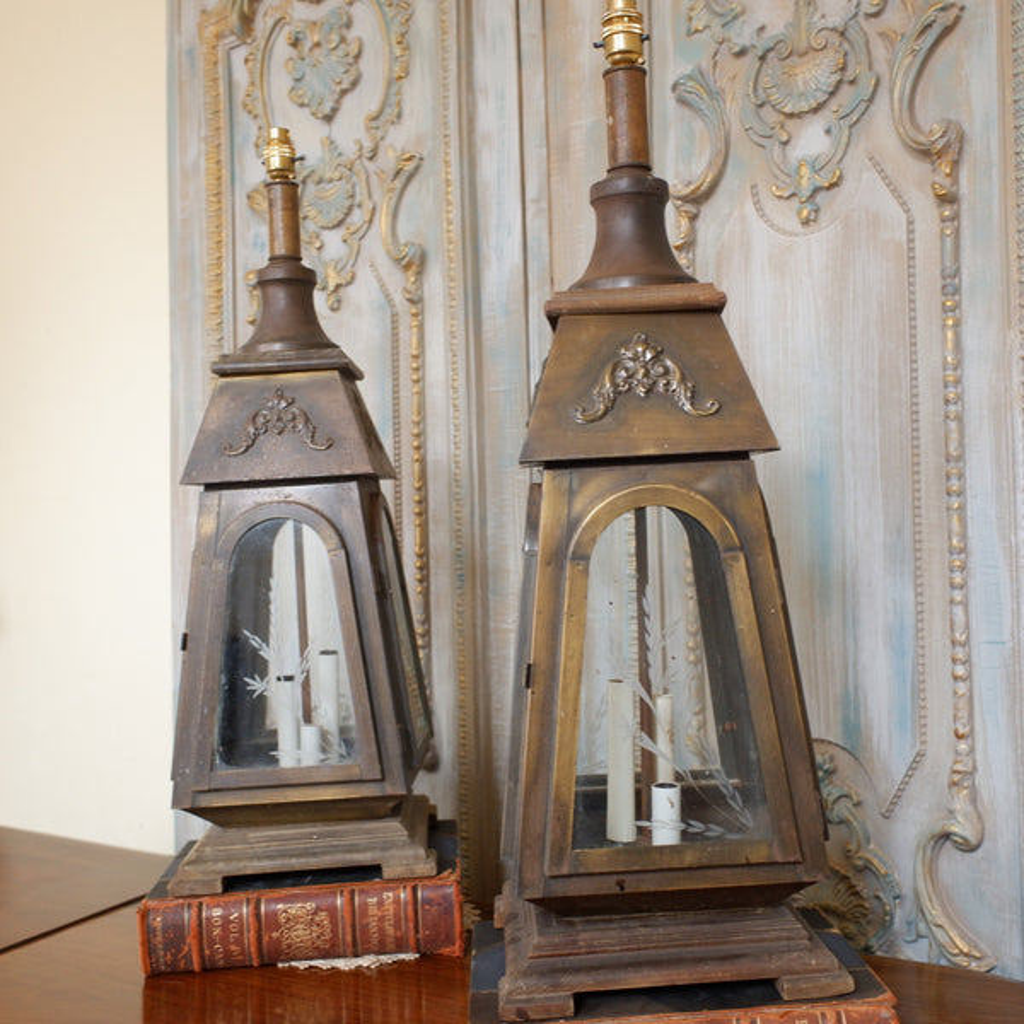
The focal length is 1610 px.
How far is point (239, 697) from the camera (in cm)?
131.4
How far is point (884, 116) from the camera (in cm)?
139.9
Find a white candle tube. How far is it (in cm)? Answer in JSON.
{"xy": [620, 765], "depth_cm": 115.0}
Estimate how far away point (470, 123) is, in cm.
162.1
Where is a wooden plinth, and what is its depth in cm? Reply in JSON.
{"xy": [656, 953], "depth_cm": 113.9}
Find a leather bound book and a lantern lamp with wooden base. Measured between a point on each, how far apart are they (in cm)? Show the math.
Leather bound book: at (302, 919), depth ~ 129.2 cm
Lantern lamp with wooden base: at (299, 606), depth ~ 132.1 cm
Difference across the image ~ 24.9 cm
Depth difference = 132.1 - 129.2 = 2.9 cm
Distance = sqrt(difference across the image**2 + depth difference**2) = sqrt(24.9**2 + 2.9**2) = 25.1 cm
